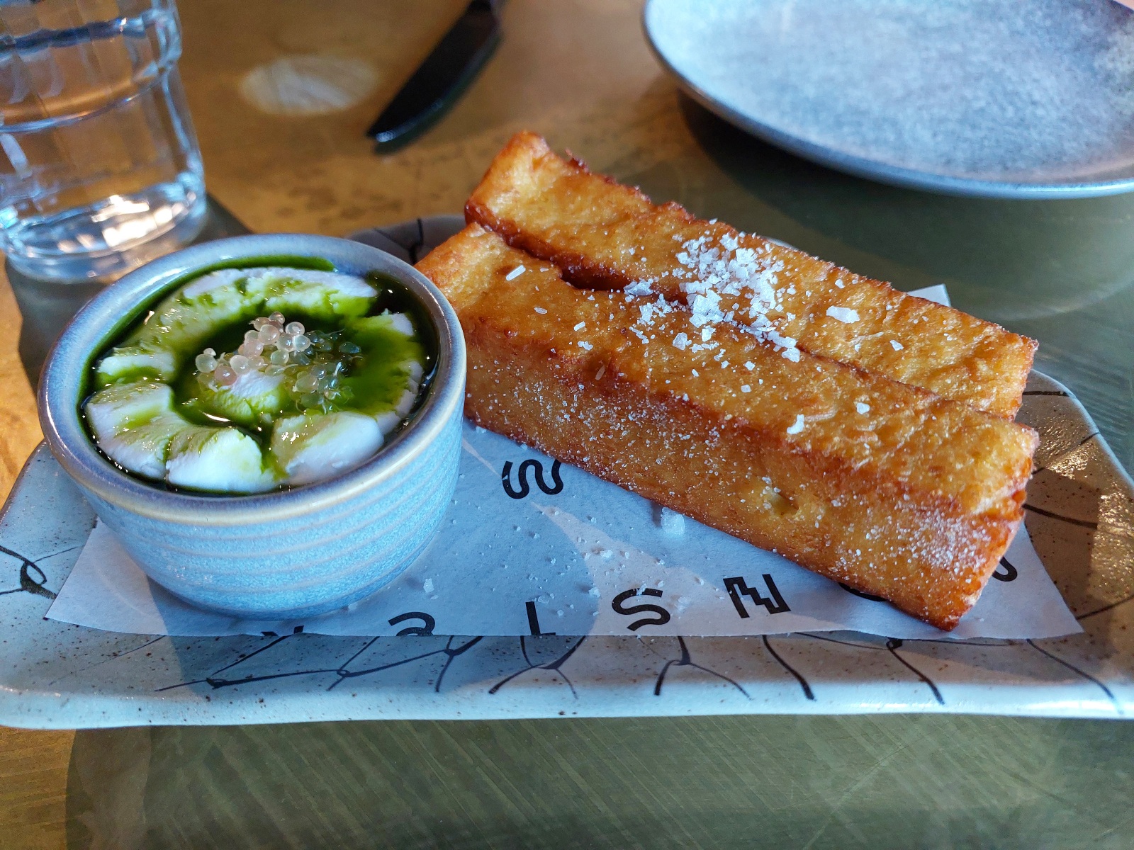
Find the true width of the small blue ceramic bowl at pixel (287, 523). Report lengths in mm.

73 millimeters.

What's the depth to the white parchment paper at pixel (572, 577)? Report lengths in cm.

23.1 centimeters.

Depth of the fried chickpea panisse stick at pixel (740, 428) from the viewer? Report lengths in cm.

22.3 centimeters.

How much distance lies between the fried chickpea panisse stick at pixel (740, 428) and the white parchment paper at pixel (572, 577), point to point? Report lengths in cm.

4.4 centimeters.

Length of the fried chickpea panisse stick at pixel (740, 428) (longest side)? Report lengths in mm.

128 millimeters.

